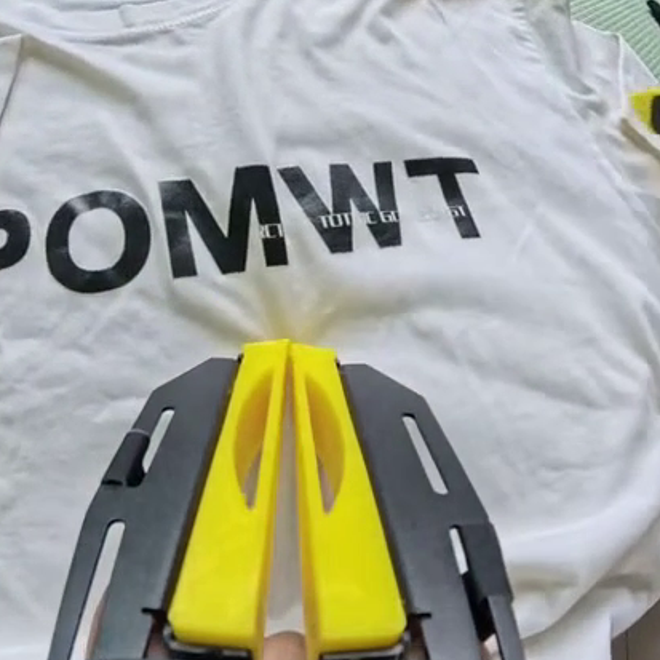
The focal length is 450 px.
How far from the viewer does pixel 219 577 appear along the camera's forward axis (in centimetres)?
6.4

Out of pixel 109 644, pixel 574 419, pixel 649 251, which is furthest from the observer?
pixel 649 251

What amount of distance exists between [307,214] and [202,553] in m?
0.16

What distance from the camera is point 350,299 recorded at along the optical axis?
0.19 m

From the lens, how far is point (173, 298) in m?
0.18

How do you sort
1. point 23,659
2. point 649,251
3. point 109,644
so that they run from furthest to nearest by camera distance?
point 649,251 > point 23,659 > point 109,644

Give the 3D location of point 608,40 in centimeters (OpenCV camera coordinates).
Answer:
(25.1, -26.3, 31.6)

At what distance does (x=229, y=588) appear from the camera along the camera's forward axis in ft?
0.21

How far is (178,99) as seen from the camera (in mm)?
205

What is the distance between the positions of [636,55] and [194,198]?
42.1 cm

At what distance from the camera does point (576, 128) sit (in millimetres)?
266

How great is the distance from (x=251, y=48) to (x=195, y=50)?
31 mm

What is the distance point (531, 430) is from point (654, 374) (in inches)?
4.04

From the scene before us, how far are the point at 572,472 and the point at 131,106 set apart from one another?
279mm

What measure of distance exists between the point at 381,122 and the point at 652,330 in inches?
7.76

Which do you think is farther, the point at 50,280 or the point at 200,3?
the point at 200,3

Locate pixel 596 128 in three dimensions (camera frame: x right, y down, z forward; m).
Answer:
(0.188, -0.144, 0.271)

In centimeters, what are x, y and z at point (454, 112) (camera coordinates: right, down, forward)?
(7.4, -12.8, 24.5)

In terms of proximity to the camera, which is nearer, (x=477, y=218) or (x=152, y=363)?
(x=152, y=363)

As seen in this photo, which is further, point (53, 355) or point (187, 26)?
point (187, 26)

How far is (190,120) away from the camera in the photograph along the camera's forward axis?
203mm

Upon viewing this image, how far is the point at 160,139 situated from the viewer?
0.20 metres

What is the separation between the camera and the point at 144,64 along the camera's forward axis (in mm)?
205
